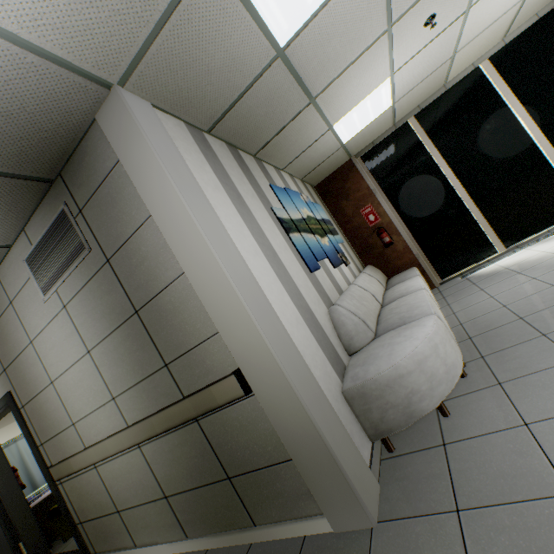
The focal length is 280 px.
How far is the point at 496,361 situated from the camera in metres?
2.44

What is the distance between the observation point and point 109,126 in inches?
78.4

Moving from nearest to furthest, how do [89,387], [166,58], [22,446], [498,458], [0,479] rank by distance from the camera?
[498,458], [166,58], [89,387], [0,479], [22,446]

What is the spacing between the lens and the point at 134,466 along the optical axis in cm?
256

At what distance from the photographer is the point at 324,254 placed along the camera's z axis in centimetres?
397

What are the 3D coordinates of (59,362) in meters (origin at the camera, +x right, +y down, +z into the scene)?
(-2.19, 0.86, 2.79)

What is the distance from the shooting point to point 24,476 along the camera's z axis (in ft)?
19.4

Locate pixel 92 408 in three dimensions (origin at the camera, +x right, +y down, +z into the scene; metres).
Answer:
(-1.79, 1.28, 2.69)

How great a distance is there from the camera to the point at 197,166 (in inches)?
90.9

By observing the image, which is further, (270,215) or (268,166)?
(268,166)

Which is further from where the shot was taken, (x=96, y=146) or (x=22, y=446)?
(x=22, y=446)

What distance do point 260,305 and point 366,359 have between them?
109 cm

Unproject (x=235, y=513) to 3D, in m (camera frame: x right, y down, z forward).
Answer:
(-0.32, 1.82, 2.14)

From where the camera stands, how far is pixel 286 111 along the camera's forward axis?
10.7 ft

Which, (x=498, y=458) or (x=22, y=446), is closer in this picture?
(x=498, y=458)

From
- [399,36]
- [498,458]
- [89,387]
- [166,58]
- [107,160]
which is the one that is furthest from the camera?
[399,36]

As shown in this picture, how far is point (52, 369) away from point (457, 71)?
7.52 metres

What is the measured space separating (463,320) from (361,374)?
2.25 m

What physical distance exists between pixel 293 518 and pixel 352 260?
4329 millimetres

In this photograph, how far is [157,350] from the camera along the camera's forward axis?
7.22ft

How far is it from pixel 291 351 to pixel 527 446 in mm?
1435

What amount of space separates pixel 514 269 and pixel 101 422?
18.8ft

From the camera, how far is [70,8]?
1.44m
